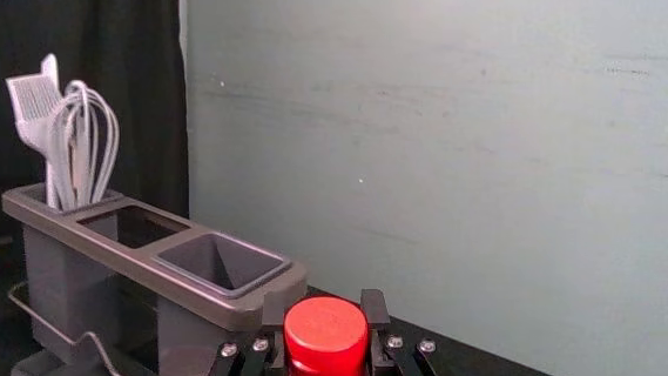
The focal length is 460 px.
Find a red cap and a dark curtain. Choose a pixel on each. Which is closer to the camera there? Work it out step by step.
Red cap: at (325, 335), depth ≈ 13.4 cm
Dark curtain: at (47, 6), depth ≈ 81.1 cm
Compare the depths: 13.4 < 81.1
Closer to the camera: red cap
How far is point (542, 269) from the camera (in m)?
0.667
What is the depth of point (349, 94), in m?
0.786
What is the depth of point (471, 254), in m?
0.720
